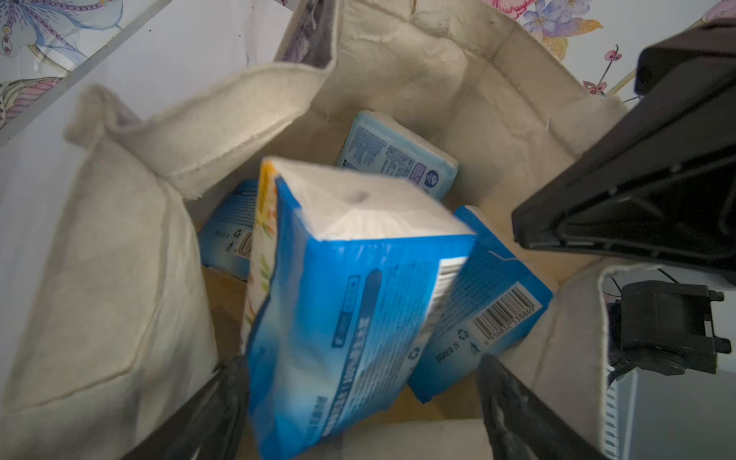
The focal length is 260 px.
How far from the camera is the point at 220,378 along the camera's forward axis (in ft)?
0.262

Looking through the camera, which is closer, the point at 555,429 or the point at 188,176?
the point at 555,429

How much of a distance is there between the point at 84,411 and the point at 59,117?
0.399 metres

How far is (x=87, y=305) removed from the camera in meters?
0.074

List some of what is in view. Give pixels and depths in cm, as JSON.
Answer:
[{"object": "blurred blue-and-white tissue pack", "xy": [350, 299], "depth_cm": 9.4}]

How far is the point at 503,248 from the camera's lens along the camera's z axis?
0.556 feet

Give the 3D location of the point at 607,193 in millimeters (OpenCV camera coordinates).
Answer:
(90, -11, 96)

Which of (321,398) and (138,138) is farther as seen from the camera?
(321,398)

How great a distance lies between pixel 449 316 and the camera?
0.185 metres

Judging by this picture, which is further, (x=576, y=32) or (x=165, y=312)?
(x=576, y=32)

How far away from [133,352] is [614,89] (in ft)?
2.062

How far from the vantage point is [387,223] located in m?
0.101

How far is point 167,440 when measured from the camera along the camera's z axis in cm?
6.0

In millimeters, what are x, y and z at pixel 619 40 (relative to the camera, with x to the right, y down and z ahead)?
(364, -245, 368)

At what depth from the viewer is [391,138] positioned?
199 millimetres

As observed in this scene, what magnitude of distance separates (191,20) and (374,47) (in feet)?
1.270

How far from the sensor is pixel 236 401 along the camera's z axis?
0.279 ft
